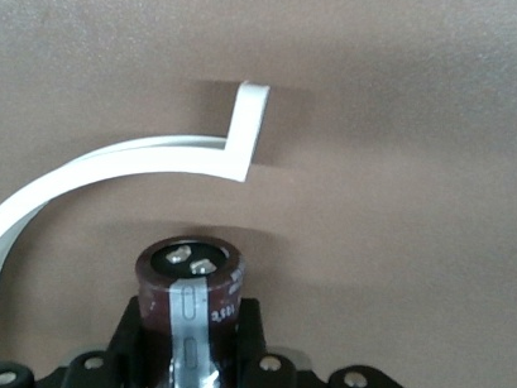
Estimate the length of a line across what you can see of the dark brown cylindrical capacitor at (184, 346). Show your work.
Physical size ~ 2.5 cm
Edge pixels: (145, 346), (234, 346)
Size in pixels = 234 - 145 = 89 px
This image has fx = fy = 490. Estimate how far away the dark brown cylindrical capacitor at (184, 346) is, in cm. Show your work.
Distance = focal length * physical size / size in pixels = 490 * 2.5 / 89 = 13.8 cm
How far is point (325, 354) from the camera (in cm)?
17.0
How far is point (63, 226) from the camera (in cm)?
16.7
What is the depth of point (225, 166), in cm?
12.9
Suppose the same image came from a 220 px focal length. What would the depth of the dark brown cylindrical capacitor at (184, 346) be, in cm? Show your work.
Distance = focal length * physical size / size in pixels = 220 * 2.5 / 89 = 6.2 cm
